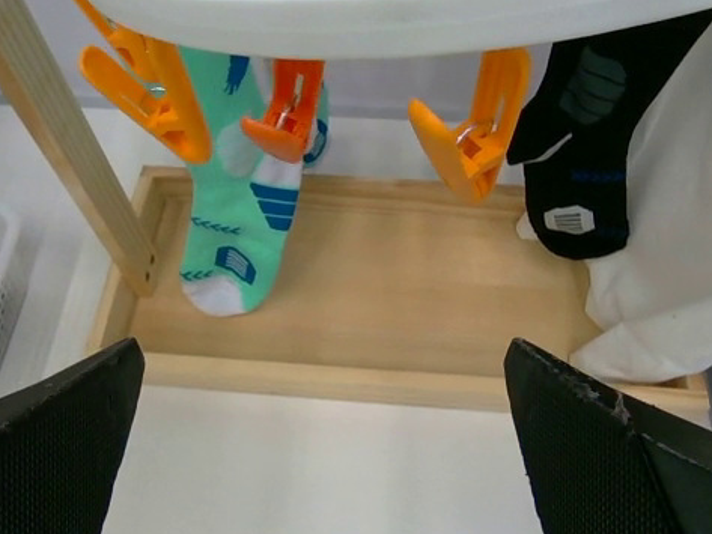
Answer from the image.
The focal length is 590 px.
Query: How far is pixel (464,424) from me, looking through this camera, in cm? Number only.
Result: 56.2
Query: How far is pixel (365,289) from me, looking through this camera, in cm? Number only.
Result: 63.1
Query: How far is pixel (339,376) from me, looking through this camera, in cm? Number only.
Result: 53.3
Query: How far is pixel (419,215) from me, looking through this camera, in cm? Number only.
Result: 67.8
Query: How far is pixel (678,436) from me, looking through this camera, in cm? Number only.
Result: 8.9
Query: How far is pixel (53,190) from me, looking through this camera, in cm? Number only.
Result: 70.4
